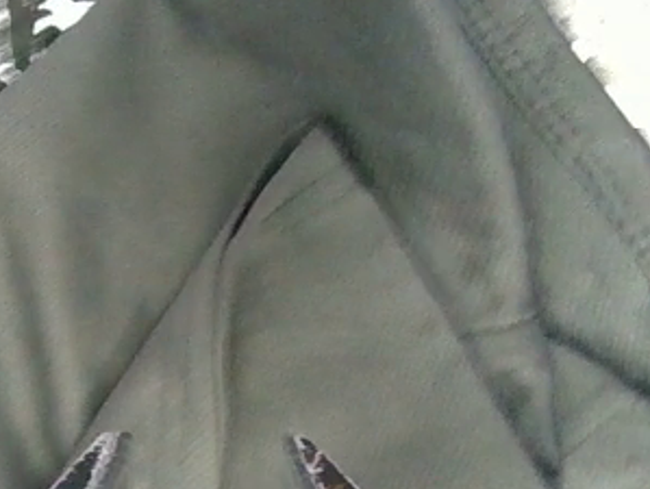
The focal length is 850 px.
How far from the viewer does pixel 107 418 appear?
19.7 centimetres

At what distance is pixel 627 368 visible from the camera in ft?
0.668

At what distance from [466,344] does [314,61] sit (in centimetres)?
7.2

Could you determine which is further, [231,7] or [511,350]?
[511,350]

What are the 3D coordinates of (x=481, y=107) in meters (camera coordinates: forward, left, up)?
(0.185, -0.031, 0.028)

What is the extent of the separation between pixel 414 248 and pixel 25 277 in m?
0.087

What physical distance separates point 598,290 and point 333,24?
0.271ft

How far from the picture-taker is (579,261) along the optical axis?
0.642 ft

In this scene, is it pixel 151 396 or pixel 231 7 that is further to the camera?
pixel 151 396

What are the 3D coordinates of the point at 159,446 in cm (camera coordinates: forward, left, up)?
(20.0, 4.0, -4.9)

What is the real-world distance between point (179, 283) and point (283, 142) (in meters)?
0.039

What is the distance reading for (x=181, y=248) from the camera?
18.7 cm

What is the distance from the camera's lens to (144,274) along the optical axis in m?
0.188

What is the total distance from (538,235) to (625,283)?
23mm

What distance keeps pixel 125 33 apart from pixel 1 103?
30 mm

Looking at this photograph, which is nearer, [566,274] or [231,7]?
[231,7]

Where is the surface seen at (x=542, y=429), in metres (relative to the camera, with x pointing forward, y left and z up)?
(0.207, -0.051, -0.044)

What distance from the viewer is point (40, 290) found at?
18.7cm

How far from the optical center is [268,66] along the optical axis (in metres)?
0.179

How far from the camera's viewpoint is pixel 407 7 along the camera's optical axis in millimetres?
178

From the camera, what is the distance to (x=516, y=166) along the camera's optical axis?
0.620ft
